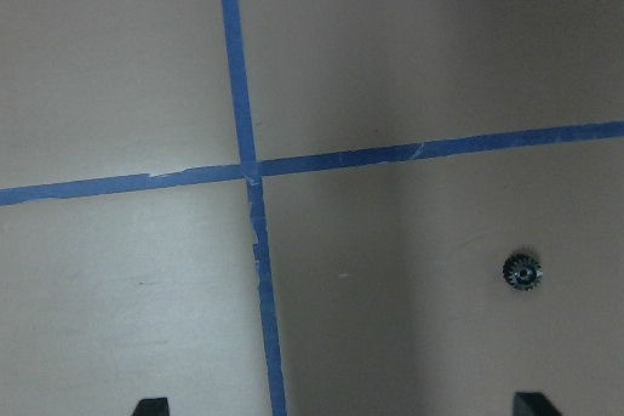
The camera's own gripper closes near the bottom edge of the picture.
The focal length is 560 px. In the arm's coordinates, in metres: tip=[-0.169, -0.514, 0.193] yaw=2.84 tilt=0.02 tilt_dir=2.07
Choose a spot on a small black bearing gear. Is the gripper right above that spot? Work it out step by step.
Small black bearing gear: pixel (524, 273)
Where the gripper would land: (310, 255)
Gap right in the picture: about 0.138 m
Gap up in the picture: about -0.015 m
Picture right, in the arm's axes = (cos(yaw), sin(yaw)) = (cos(2.84), sin(2.84)) = (-0.955, 0.297)
Picture up, in the arm's axes = (-sin(yaw), cos(yaw)) = (-0.297, -0.955)
Move = gap right * picture right + gap up * picture up = 0.138 * (-0.955, 0.297) + (-0.015) * (-0.297, -0.955) = (-0.127, 0.055) m
New position = tip + move = (-0.169, -0.514) + (-0.127, 0.055) = (-0.296, -0.459) m
Length of the move = sqrt((-0.127)^2 + 0.055^2) = 0.138 m
Lined up (within 0.02 m)? 0.138 >= 0.02, so no
